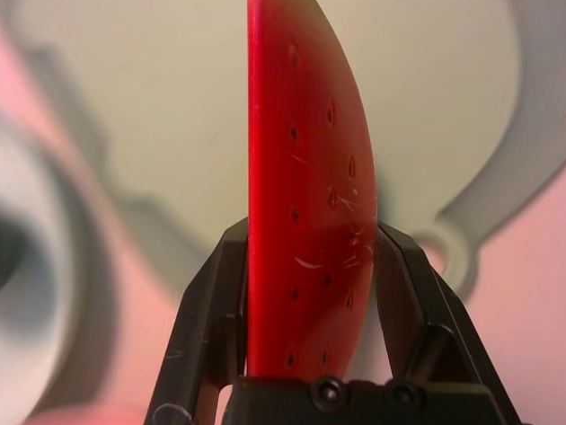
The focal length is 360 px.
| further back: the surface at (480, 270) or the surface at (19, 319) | The surface at (19, 319) |
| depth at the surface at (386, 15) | 15.4 centimetres |
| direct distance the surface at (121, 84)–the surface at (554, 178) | 21.2 centimetres |
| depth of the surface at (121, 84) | 19.6 centimetres |
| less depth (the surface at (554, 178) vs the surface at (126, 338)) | The surface at (554, 178) |
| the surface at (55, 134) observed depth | 20.9 centimetres |
